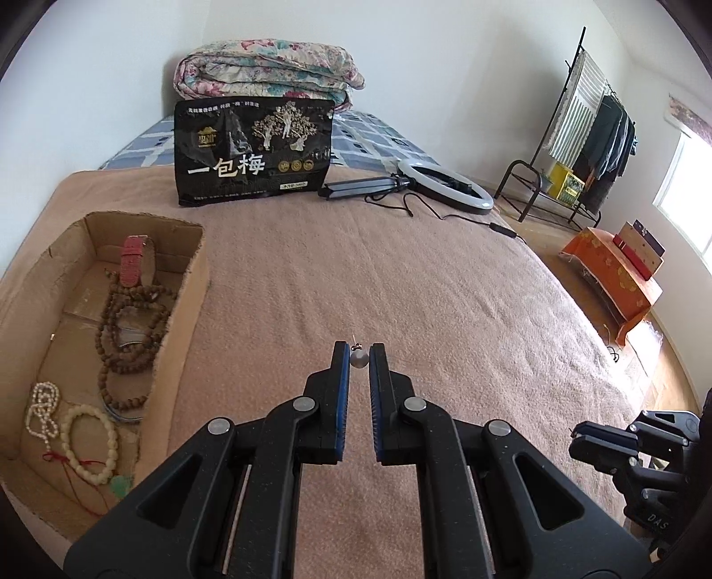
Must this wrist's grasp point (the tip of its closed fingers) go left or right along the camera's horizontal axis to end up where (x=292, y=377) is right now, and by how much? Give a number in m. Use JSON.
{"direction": "left", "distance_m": 0.050}

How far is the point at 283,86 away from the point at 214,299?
0.983 m

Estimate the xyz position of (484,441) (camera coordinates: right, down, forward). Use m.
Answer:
(0.037, 0.046, 0.063)

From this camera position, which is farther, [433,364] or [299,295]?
[299,295]

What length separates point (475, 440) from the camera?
66 mm

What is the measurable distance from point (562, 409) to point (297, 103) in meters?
0.524

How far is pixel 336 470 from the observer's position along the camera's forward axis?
15.4 centimetres

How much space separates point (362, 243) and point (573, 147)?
2203 mm

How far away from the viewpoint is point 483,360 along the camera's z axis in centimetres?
25.8

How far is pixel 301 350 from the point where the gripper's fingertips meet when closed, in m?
0.104

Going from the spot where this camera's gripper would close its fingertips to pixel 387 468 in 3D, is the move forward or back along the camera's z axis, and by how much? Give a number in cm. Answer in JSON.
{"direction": "forward", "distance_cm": 3.2}

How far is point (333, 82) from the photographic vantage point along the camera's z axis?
0.862m

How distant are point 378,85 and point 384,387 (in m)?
1.703

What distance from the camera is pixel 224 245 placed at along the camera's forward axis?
0.941ft

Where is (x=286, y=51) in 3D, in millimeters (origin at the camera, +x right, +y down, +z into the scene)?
(-253, -824, 711)

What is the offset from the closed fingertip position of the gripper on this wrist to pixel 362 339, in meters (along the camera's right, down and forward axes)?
(0.005, 0.018, 0.113)

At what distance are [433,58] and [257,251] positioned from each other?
67.81 inches

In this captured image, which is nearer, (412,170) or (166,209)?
(166,209)

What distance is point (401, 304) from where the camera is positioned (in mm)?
289

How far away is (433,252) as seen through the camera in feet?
1.271

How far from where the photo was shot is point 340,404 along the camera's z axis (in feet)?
0.267

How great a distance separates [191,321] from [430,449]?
198mm

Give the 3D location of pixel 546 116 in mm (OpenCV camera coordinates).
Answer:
(1599, -1387, 1589)

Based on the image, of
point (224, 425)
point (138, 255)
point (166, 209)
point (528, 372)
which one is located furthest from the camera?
point (166, 209)

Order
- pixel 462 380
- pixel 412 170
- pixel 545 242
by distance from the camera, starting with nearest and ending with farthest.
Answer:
pixel 462 380 < pixel 412 170 < pixel 545 242

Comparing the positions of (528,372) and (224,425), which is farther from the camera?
(528,372)

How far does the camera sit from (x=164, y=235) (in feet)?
0.676
